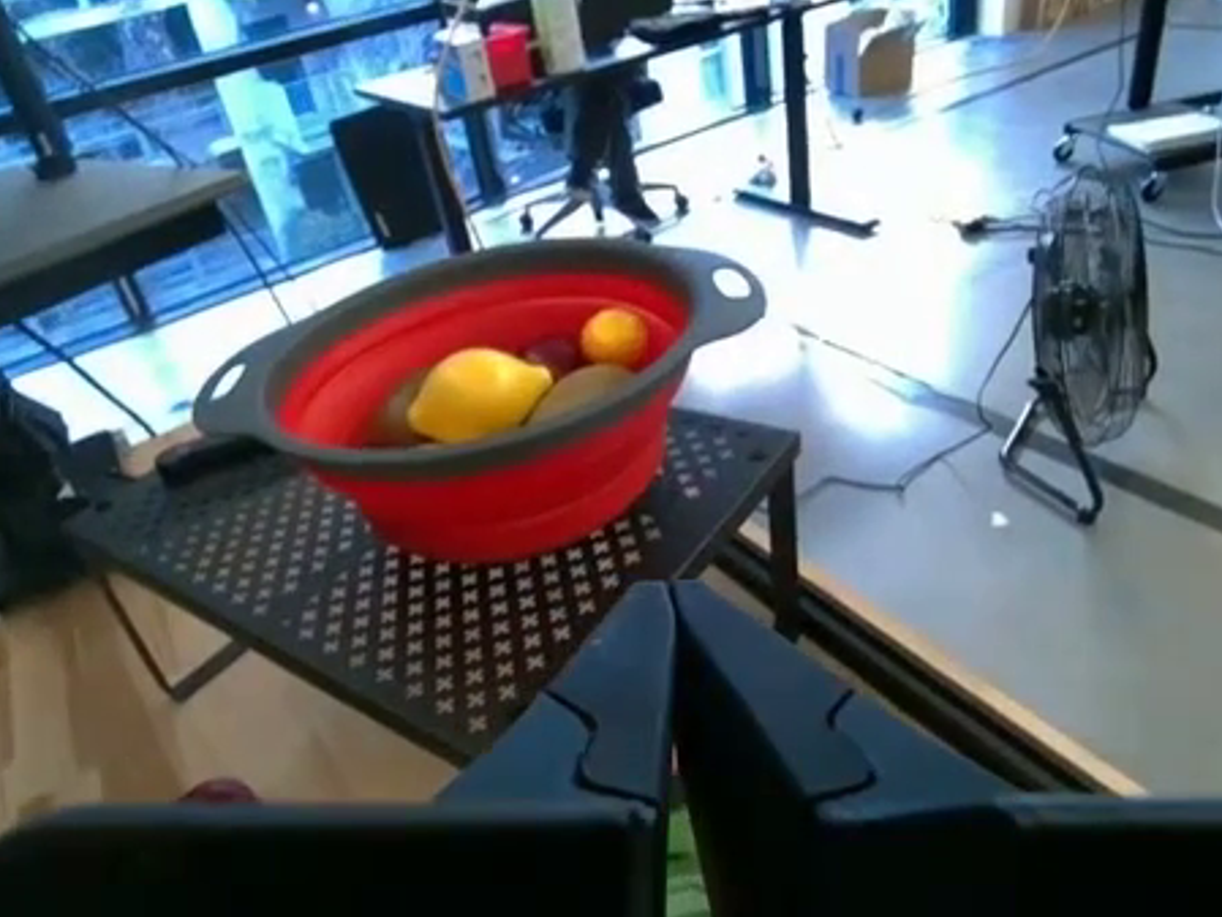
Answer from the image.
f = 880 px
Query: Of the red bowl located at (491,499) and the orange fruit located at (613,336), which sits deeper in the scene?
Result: Probably the orange fruit.
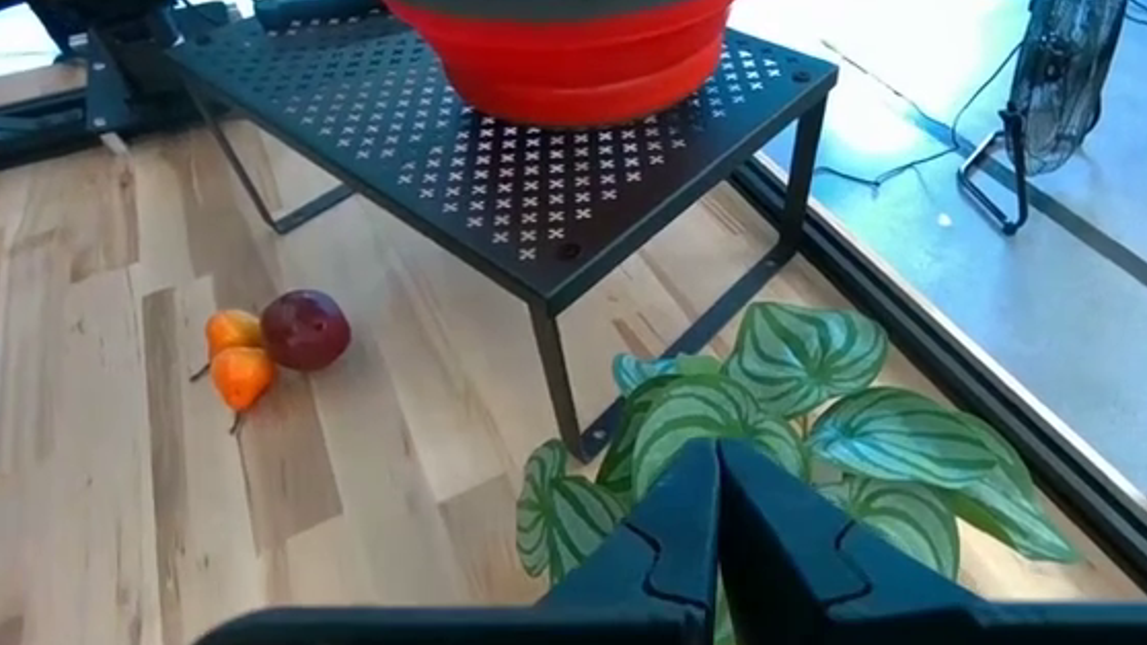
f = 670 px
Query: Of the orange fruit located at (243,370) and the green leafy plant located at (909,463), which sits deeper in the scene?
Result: Probably the orange fruit.
